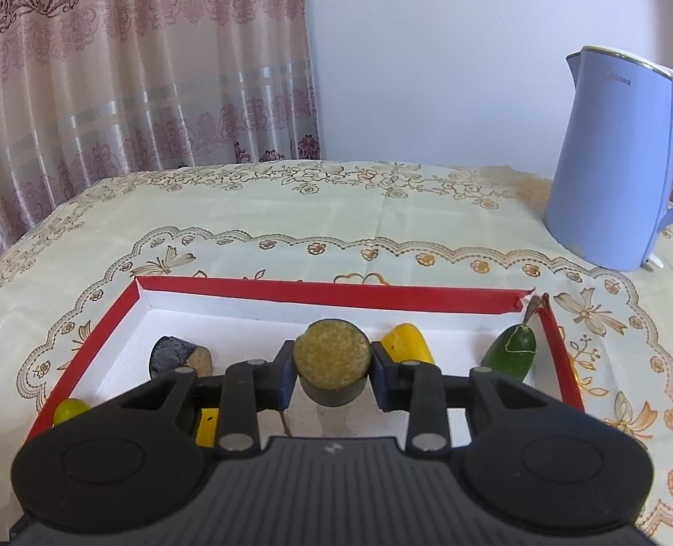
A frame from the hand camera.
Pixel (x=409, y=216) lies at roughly 36.4 centimetres from the camera.
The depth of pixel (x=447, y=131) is 95.8 centimetres.
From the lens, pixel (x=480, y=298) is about 20.9 centimetres away.
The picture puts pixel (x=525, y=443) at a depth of 5.0 centimetres.
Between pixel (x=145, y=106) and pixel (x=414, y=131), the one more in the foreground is pixel (x=145, y=106).
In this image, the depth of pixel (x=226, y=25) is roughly 79.4 centimetres.
